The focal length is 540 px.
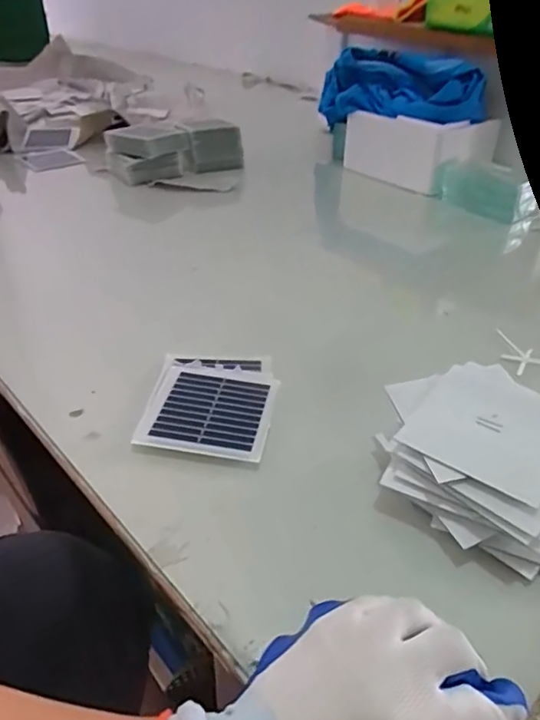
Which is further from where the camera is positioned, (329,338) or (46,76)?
(46,76)

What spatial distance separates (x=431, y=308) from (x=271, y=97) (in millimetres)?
918

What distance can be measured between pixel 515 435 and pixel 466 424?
3.0cm

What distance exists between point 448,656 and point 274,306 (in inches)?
42.05

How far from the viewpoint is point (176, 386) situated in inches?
17.52

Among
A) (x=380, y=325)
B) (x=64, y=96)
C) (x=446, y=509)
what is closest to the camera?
(x=446, y=509)

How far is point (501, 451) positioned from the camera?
1.086 feet

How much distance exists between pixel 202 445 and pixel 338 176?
0.770m

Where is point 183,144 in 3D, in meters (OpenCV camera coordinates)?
(-0.143, -0.357, 0.898)

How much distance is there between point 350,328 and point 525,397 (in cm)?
85.1

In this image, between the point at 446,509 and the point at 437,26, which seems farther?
the point at 437,26

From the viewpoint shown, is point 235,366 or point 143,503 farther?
point 235,366

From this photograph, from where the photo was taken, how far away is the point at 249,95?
5.412ft

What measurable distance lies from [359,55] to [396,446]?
0.839 meters

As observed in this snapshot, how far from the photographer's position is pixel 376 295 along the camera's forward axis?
3.793 feet

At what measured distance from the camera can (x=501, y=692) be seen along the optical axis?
0.251m

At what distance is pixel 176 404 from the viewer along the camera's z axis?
0.430 meters

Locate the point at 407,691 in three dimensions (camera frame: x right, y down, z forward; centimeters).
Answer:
(5.4, 13.0, 21.3)

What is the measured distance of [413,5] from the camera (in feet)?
3.034

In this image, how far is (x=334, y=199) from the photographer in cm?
105.7

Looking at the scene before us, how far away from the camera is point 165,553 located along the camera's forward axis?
33.0 cm

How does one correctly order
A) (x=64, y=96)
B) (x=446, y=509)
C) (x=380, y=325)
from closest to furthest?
(x=446, y=509) < (x=380, y=325) < (x=64, y=96)

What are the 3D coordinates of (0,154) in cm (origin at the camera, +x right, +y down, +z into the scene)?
(-50.1, -38.2, 100.7)
